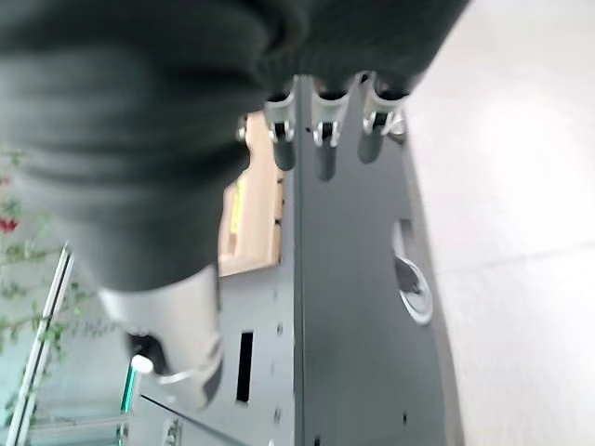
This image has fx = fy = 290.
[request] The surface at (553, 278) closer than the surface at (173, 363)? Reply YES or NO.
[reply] NO
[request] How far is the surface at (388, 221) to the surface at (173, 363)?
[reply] 53.1 cm
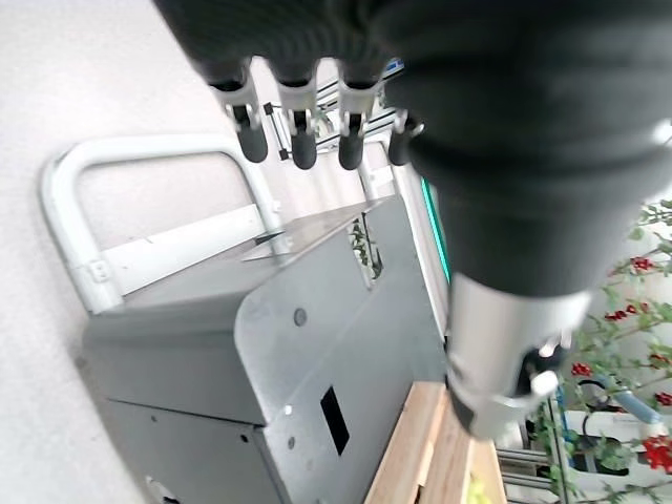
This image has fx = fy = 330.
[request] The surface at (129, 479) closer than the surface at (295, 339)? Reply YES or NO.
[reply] NO
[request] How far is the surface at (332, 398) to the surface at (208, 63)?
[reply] 40.3 cm
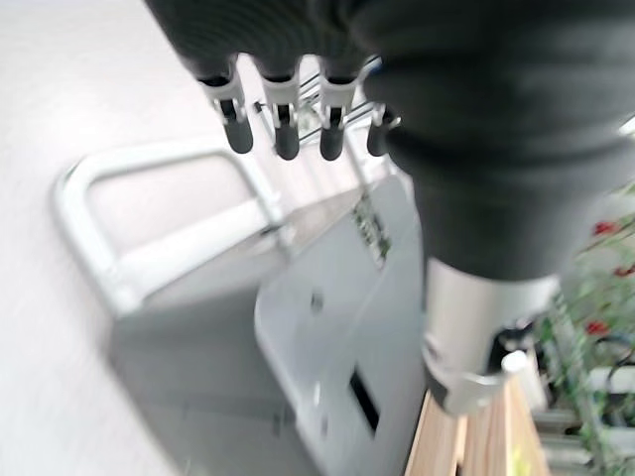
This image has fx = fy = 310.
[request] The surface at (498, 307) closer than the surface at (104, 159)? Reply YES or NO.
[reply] YES
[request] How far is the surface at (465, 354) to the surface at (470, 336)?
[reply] 0.6 cm
